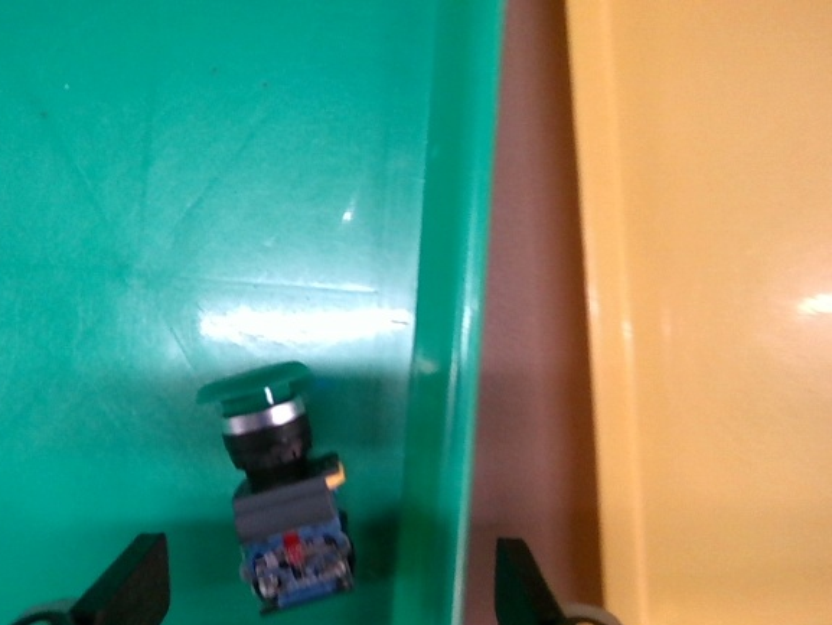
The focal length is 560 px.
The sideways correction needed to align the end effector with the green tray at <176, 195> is 6.4 cm to the left.
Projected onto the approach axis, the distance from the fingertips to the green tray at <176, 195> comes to 6.2 cm.
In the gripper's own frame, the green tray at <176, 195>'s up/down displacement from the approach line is 11.2 cm up.
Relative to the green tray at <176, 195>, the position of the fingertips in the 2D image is lower.
